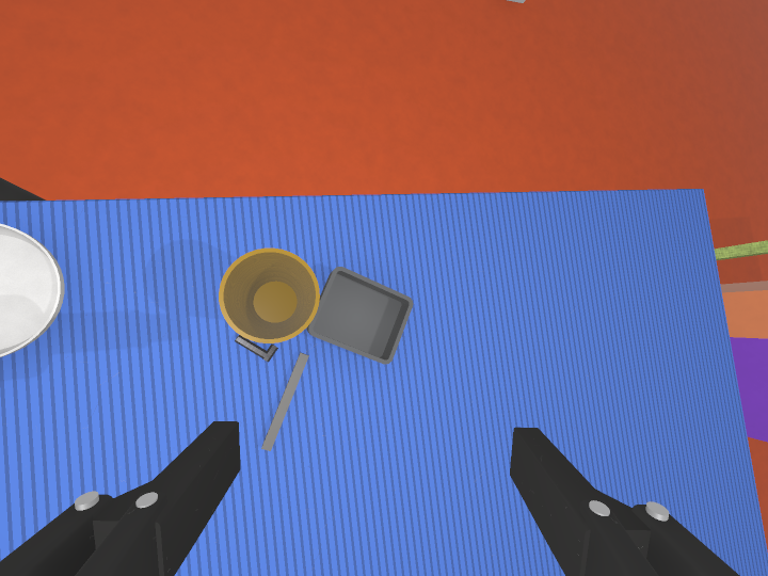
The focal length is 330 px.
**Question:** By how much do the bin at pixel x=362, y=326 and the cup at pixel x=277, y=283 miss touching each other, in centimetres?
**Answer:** 1 cm.

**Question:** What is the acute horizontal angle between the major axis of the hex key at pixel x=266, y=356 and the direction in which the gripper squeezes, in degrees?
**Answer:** 32°.

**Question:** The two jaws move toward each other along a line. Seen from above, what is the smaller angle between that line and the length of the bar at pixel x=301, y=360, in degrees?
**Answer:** 70°.

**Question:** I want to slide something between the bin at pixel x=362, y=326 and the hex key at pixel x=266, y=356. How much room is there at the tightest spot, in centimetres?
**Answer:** 3 cm.

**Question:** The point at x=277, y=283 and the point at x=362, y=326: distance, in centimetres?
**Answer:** 10 cm.

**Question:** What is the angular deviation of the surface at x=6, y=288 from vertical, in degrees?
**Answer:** 90°.

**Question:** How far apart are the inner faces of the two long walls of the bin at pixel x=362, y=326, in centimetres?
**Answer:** 7 cm.

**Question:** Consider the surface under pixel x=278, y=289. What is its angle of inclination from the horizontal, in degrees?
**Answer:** 0°.

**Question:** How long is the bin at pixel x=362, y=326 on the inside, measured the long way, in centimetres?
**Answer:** 8 cm.

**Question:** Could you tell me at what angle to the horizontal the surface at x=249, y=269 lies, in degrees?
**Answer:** 84°.

